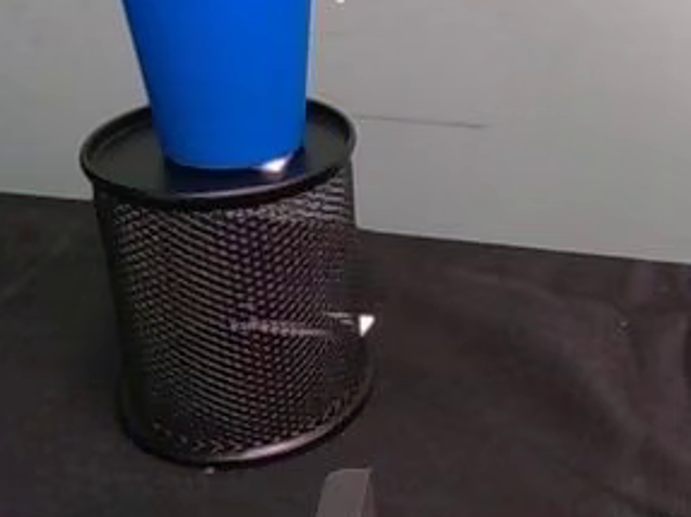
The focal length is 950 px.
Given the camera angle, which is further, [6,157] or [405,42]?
[6,157]

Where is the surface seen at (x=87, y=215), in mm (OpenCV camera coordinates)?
(-123, -22, 485)

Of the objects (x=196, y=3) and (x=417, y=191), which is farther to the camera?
(x=417, y=191)

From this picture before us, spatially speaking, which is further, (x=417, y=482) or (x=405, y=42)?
(x=405, y=42)

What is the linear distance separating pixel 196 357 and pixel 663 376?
6.55 inches

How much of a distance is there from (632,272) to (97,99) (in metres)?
0.529

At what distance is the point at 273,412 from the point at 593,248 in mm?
458

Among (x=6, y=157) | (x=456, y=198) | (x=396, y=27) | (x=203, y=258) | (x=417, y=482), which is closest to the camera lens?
(x=203, y=258)

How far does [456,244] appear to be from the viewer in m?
0.438

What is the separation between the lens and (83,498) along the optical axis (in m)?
0.312

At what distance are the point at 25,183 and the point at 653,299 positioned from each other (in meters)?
0.636

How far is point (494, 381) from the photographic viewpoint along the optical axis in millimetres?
346

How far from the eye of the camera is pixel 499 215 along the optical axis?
0.729m

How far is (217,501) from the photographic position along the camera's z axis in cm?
30.6

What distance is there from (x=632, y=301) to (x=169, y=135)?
20.4cm

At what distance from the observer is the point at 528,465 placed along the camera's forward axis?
0.305 metres

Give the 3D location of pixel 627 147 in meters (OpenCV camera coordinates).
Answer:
(0.204, -0.080, 0.666)

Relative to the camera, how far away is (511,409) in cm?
33.0

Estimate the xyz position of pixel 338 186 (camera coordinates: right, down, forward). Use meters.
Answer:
(-0.002, -0.022, 0.292)

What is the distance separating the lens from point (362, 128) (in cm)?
73.2

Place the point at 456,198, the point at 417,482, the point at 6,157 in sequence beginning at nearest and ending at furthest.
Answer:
the point at 417,482, the point at 456,198, the point at 6,157

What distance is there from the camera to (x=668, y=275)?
407 mm

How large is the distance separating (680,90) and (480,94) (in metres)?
0.144
